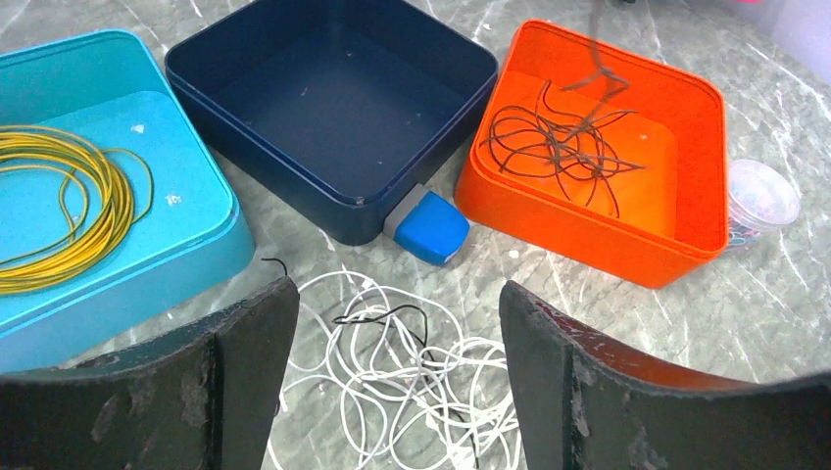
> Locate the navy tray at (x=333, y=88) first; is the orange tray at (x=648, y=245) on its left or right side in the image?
right
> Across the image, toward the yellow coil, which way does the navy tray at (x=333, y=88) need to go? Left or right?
left
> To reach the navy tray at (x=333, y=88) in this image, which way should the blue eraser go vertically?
up
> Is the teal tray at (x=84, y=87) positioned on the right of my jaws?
no
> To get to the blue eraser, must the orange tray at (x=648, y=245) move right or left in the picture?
left
